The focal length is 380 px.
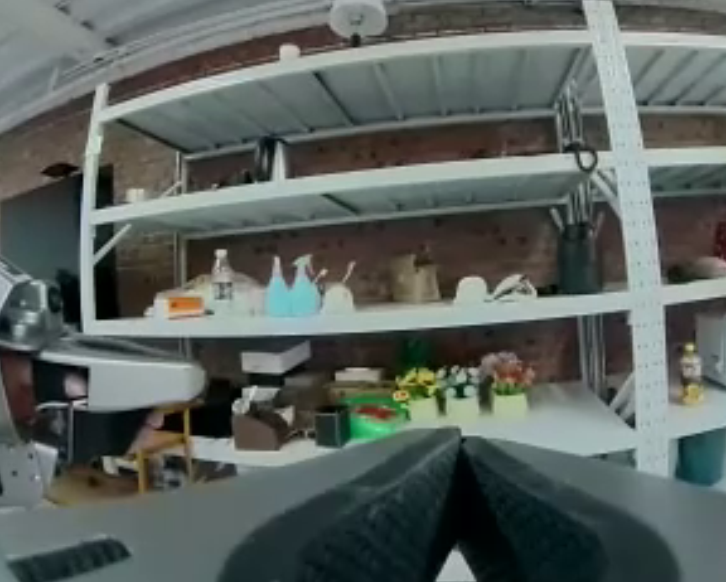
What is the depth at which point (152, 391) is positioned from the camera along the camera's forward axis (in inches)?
9.42

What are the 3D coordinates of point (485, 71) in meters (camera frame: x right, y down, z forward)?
(0.414, -0.803, 1.208)

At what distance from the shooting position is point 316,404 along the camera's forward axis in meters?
1.463

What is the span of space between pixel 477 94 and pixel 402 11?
2.428ft

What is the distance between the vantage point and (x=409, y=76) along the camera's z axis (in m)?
1.276

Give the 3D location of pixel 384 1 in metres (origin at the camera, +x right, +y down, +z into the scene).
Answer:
(0.034, -1.407, 1.591)

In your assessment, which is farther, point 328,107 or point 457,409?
point 328,107

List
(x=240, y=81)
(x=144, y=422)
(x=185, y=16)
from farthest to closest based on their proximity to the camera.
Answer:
1. (x=185, y=16)
2. (x=240, y=81)
3. (x=144, y=422)

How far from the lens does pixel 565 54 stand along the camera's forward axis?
1.030 meters

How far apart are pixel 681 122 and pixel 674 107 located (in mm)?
101

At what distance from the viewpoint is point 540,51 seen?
1032 millimetres

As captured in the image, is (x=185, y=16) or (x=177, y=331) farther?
(x=185, y=16)

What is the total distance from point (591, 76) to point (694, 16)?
1.124 meters

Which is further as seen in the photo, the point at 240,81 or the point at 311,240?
the point at 311,240

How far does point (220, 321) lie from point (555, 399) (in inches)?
48.64

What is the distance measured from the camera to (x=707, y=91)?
1.110m

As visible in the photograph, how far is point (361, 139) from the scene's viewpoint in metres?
1.786

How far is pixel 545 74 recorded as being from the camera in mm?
1189

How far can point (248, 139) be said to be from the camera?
1901 mm

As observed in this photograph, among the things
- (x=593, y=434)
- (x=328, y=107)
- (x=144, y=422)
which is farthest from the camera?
(x=328, y=107)

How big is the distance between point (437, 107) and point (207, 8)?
5.883ft

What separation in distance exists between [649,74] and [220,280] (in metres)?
1.776

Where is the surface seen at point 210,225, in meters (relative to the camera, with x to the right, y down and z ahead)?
(-0.712, -0.290, 1.782)
